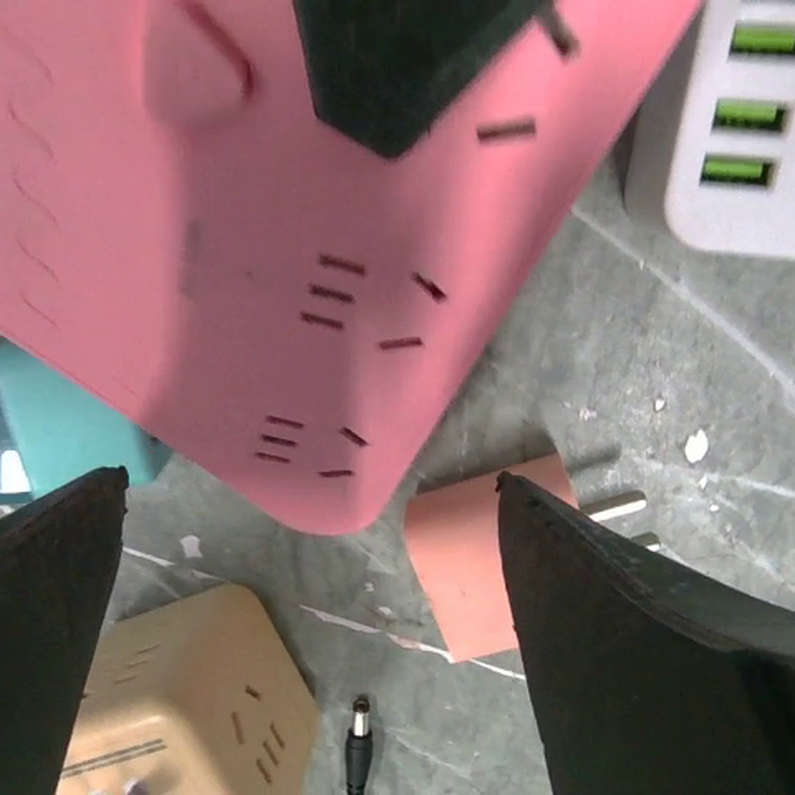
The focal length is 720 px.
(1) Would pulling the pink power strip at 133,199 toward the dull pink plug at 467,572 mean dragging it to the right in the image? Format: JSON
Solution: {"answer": "yes"}
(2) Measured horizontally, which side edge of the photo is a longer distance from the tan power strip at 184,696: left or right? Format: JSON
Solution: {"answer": "right"}
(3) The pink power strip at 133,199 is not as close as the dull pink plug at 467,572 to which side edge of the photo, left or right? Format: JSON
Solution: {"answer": "right"}
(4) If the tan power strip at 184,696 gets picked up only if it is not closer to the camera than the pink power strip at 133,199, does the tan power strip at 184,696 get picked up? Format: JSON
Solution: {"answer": "yes"}
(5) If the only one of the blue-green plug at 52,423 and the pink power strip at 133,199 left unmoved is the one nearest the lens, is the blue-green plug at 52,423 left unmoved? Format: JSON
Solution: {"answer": "no"}
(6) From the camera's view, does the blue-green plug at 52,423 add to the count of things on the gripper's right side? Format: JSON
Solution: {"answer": "no"}
